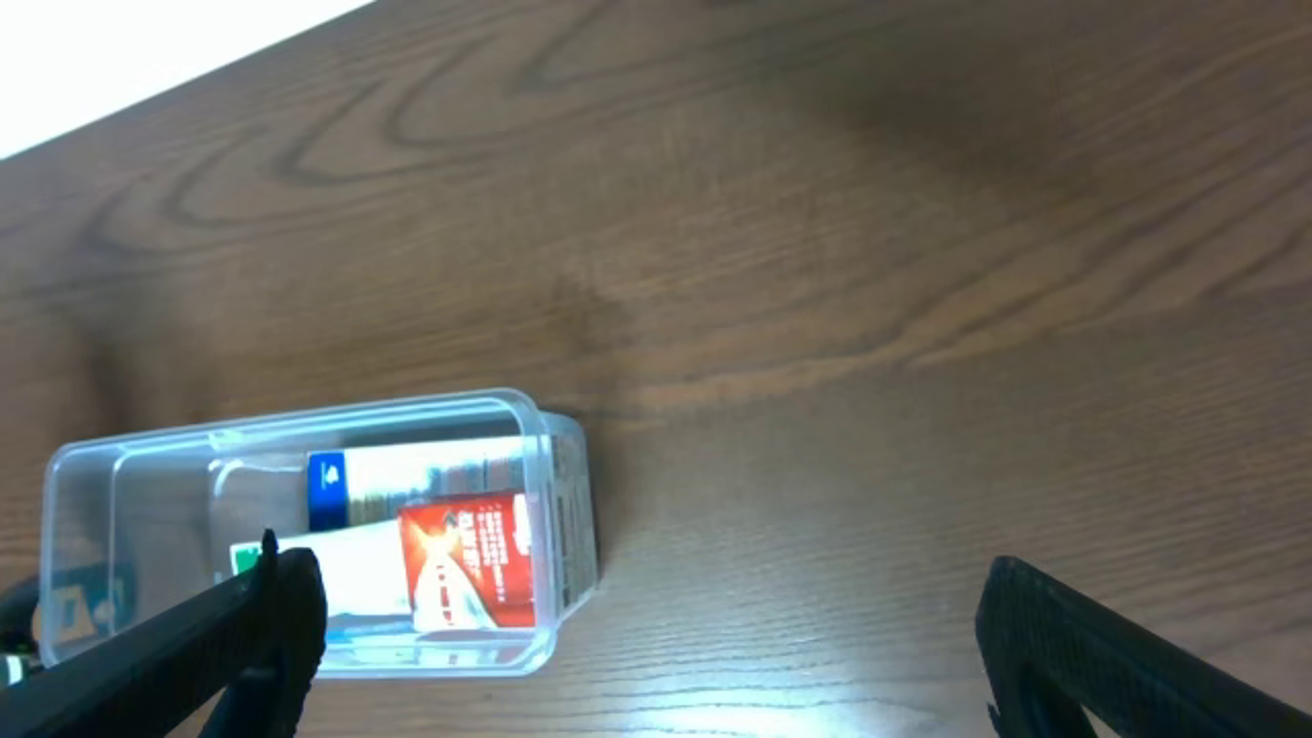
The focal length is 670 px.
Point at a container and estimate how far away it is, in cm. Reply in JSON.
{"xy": [160, 495], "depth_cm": 42.5}
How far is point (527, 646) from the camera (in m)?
0.33
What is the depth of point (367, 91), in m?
0.47
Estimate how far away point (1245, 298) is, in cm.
32.1
